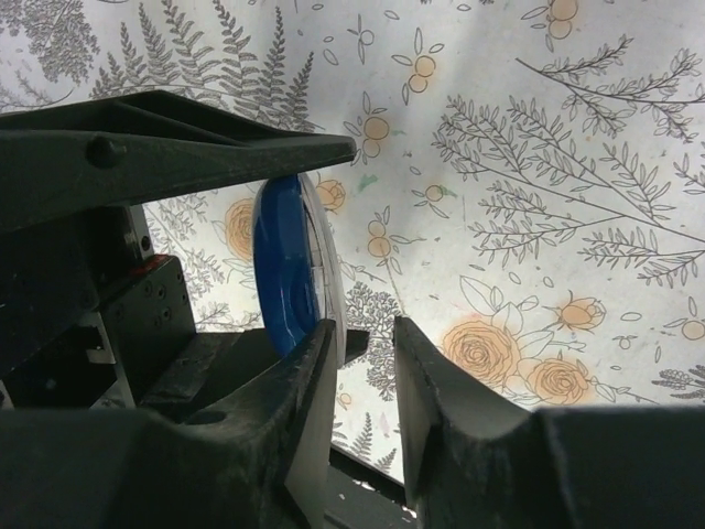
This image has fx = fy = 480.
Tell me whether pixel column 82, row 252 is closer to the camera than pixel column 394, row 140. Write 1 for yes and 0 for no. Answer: 1
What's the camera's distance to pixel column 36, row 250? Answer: 5.2 inches.
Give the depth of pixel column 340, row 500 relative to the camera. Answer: 12.6 inches.
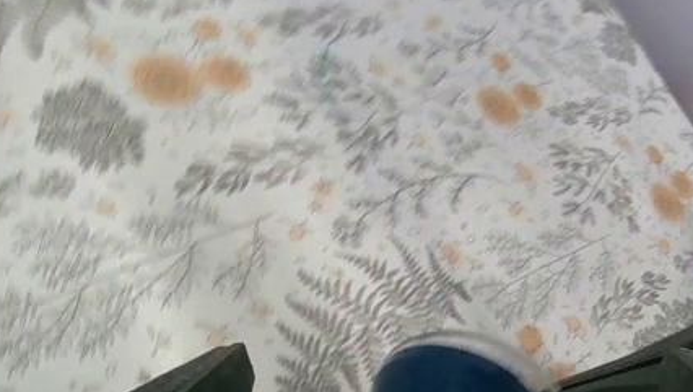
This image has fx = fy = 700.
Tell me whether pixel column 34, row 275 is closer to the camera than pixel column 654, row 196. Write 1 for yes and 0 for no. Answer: 1
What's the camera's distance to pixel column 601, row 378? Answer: 8.6 inches.
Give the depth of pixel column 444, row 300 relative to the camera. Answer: 18.0 inches.
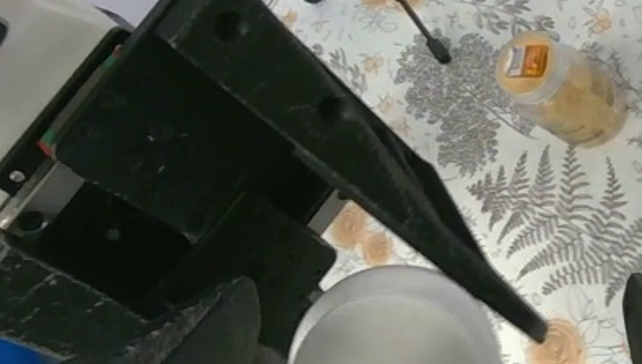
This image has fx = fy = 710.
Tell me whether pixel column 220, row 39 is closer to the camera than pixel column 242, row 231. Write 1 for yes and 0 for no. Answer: 1
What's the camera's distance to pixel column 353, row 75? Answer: 25.0 inches.
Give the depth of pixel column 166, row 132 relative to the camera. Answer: 7.4 inches.
